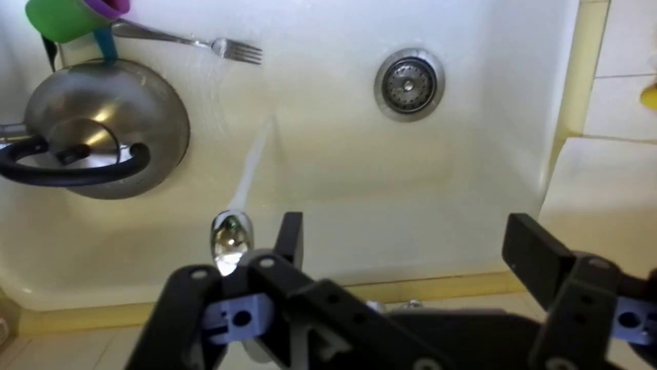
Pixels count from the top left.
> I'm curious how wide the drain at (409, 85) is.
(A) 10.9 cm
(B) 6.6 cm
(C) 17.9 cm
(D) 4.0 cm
A
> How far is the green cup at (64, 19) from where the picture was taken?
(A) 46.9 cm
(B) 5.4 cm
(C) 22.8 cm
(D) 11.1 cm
A
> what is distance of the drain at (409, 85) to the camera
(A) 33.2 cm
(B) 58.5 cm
B
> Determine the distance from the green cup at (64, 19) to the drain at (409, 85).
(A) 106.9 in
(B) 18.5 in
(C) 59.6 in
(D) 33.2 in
B
